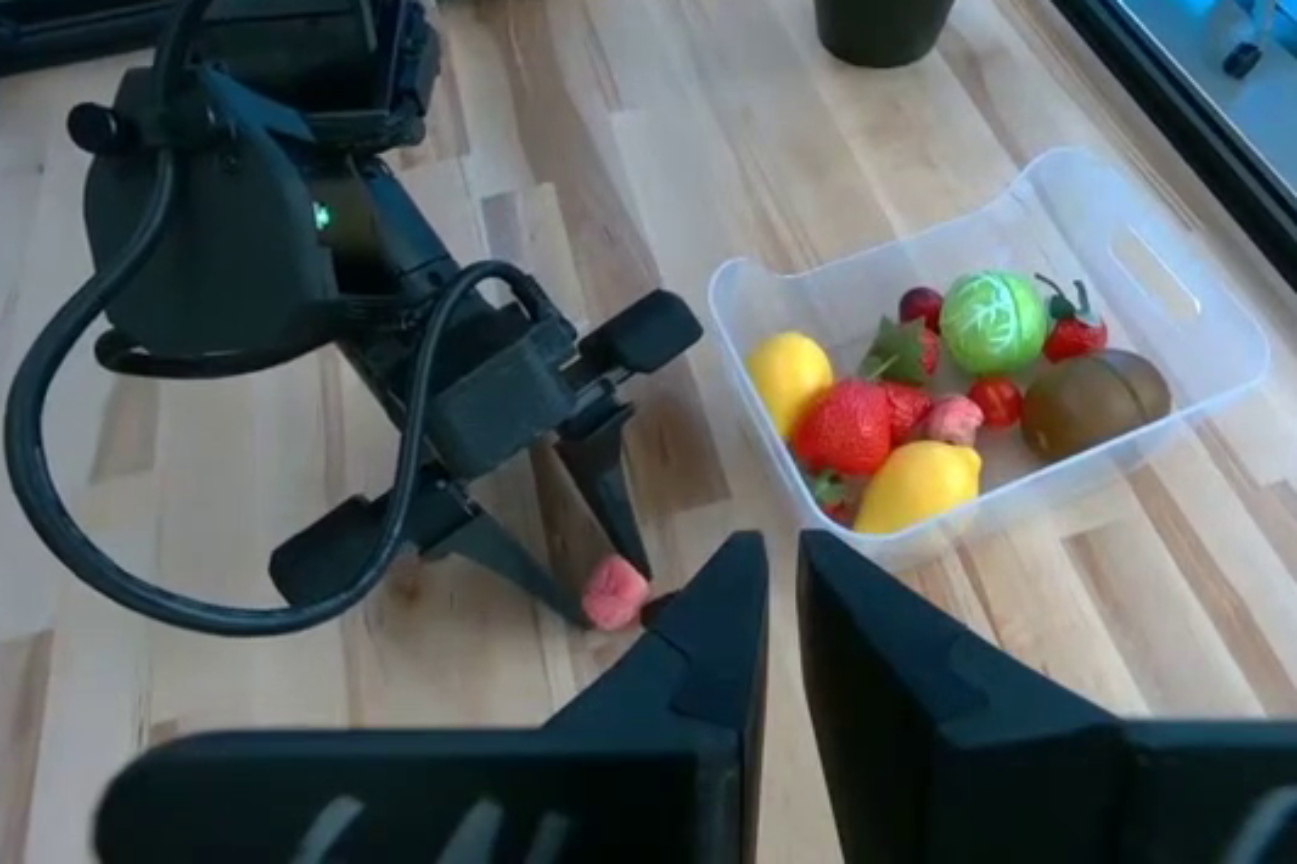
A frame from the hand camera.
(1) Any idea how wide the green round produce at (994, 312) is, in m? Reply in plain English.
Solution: The physical width of the green round produce at (994, 312) comes out to 0.047 m.
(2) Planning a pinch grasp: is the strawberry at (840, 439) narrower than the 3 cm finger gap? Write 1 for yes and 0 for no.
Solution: 0
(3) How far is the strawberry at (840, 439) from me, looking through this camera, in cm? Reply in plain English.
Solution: In this image, the depth of the strawberry at (840, 439) is roughly 35.0 cm.
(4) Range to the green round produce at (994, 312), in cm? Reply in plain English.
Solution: The camera is separated from the green round produce at (994, 312) by 36.3 cm.
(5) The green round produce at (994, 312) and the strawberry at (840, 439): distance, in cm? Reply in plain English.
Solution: Measured point to point, the green round produce at (994, 312) and the strawberry at (840, 439) are 9.4 cm apart.
